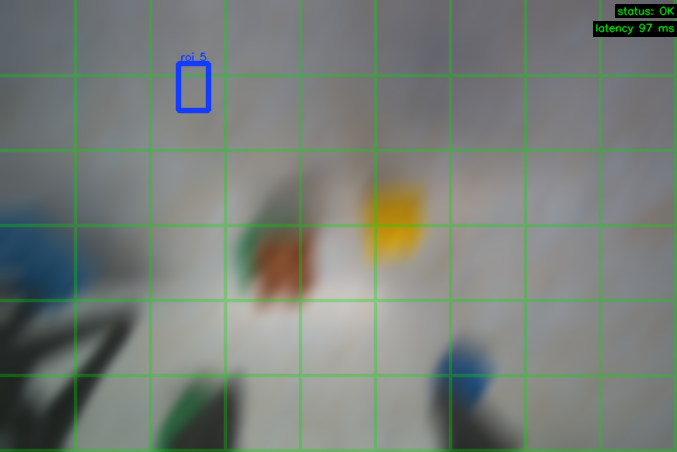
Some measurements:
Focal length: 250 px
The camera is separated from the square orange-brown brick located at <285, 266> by 136 mm.
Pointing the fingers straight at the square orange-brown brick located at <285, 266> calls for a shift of 31 mm left and 15 mm up.
